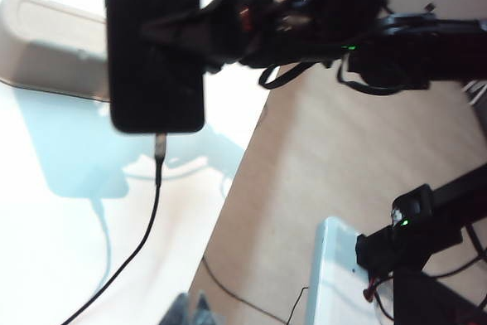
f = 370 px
Input: Give me the fingertip distance to the tray seen at [35, 46]. Give it in inches. Roughly is fine. Digits only.
Output: 15
